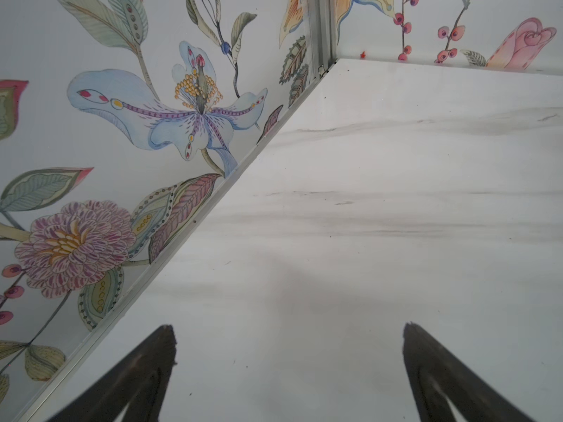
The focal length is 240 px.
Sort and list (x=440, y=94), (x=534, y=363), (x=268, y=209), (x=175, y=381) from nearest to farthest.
1. (x=534, y=363)
2. (x=175, y=381)
3. (x=268, y=209)
4. (x=440, y=94)

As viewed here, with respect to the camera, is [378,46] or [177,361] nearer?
[177,361]

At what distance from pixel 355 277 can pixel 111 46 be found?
26.7cm

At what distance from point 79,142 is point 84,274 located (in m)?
0.119

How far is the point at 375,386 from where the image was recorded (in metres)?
0.146

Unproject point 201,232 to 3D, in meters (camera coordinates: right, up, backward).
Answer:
(-0.080, -0.020, -0.243)

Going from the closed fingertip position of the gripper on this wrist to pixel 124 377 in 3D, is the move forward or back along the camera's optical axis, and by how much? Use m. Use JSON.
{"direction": "back", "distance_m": 0.025}

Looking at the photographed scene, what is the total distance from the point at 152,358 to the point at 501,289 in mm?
208

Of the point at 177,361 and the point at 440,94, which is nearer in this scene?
the point at 177,361

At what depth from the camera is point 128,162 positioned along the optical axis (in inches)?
9.44

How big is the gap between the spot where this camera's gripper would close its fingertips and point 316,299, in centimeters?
9.2

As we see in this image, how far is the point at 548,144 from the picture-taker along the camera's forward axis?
0.214 meters

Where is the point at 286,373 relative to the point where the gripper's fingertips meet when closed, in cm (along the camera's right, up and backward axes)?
(0.1, -5.2, -6.5)

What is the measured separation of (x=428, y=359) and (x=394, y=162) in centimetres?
19.9

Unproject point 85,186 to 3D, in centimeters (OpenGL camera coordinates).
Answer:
(-17.5, 2.1, -21.8)

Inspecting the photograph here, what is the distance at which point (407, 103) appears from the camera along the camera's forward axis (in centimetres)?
29.0

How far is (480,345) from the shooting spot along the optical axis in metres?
0.145

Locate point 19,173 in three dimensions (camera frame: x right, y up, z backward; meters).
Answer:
(-0.193, 0.026, -0.181)

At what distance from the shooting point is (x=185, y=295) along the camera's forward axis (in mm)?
208

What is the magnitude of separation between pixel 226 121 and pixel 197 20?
10.5cm

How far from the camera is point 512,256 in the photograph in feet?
0.553

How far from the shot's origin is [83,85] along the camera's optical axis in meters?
0.195

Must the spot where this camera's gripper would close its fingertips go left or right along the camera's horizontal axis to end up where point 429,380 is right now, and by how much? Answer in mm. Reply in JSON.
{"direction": "right", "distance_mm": 48}

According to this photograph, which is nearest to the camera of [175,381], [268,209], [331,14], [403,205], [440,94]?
[175,381]

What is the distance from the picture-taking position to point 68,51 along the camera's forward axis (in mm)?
181

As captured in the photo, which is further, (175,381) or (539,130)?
(539,130)

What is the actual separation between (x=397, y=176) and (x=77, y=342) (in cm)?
36.1
